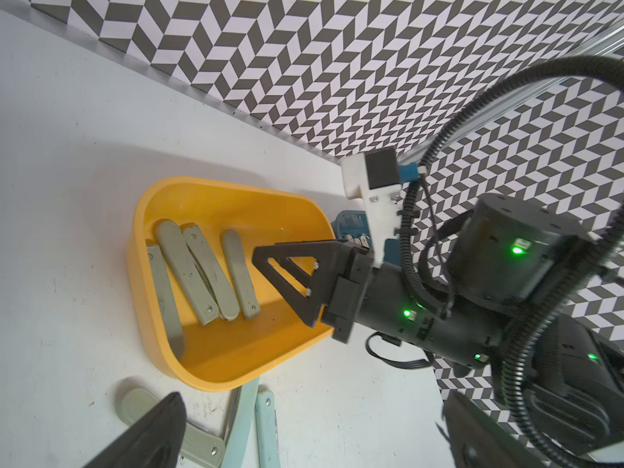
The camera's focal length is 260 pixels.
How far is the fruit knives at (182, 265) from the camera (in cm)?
24.6
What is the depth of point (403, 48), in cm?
41.2
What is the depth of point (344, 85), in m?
0.45
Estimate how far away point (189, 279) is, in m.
0.26
